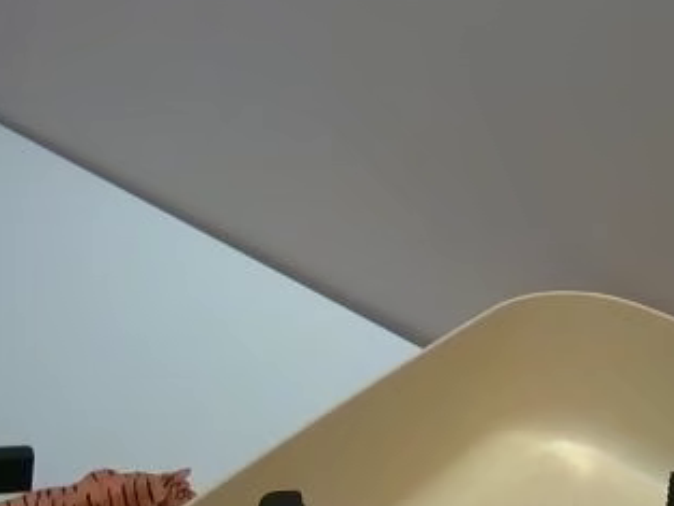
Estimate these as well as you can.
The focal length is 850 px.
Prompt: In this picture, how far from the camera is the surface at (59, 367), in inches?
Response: 18.3 in

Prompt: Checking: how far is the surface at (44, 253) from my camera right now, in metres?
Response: 0.553 m

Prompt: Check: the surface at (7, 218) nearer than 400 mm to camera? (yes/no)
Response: No

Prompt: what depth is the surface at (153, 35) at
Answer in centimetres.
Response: 53.1 cm

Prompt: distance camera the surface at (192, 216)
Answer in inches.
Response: 22.5 in

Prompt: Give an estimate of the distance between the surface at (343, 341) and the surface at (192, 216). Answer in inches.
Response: 6.0 in

